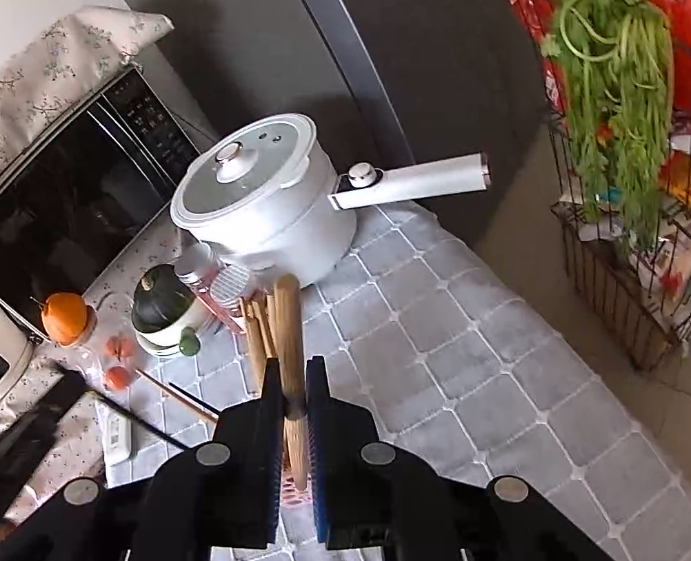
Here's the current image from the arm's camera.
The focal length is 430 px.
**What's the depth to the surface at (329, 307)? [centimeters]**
~58.1 centimeters

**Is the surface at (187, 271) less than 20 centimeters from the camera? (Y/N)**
N

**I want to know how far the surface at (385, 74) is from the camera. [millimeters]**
~583 millimeters

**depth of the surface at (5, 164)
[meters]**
~0.475 meters

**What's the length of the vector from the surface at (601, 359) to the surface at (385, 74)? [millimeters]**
~603 millimeters

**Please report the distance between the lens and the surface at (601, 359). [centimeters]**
~65.3 centimeters

